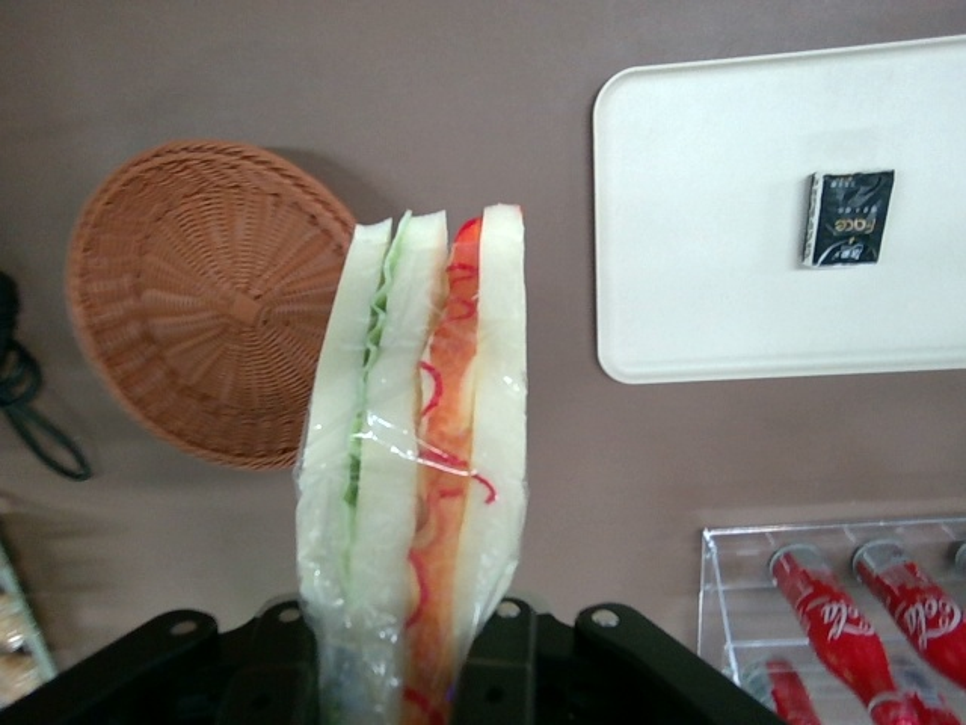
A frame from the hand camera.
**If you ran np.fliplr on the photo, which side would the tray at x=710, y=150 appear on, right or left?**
left

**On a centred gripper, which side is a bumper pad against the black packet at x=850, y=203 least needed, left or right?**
left

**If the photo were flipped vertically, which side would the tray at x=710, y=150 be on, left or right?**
right

